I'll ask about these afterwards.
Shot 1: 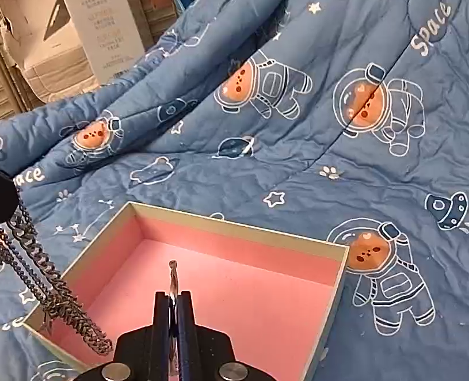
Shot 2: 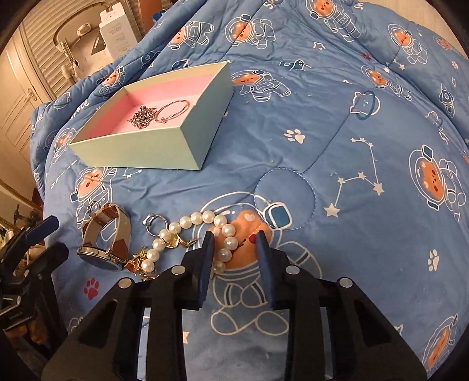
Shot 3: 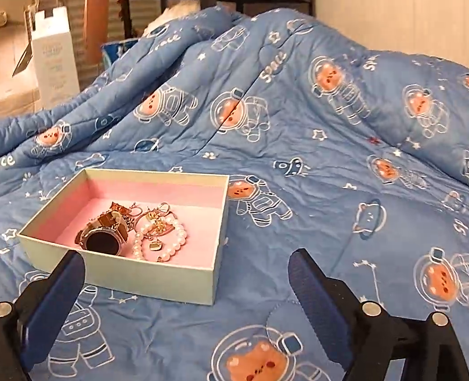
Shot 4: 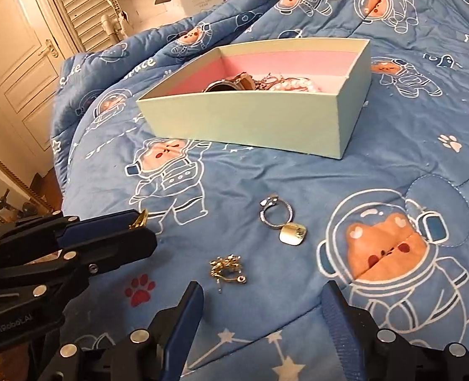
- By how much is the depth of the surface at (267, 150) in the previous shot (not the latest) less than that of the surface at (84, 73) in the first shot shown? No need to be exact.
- 29 inches.
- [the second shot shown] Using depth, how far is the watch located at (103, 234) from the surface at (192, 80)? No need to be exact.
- ~9 inches.
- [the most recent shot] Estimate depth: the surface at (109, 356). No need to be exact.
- ~3 inches.
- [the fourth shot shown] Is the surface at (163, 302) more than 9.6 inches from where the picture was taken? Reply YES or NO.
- NO.
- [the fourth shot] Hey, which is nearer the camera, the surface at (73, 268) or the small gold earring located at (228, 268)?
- The surface at (73, 268).
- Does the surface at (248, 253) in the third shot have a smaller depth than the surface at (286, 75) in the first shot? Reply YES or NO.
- YES.
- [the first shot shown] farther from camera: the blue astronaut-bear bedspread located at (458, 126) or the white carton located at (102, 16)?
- The white carton.
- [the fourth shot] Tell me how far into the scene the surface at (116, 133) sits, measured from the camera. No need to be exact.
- ~12 inches.
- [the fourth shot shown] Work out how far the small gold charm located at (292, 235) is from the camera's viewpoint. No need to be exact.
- ~5 inches.
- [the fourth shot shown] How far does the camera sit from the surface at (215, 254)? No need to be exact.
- ~6 inches.
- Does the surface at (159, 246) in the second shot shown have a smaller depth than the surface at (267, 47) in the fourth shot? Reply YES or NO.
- YES.
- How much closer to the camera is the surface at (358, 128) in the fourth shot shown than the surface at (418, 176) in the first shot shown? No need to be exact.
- 6 inches.
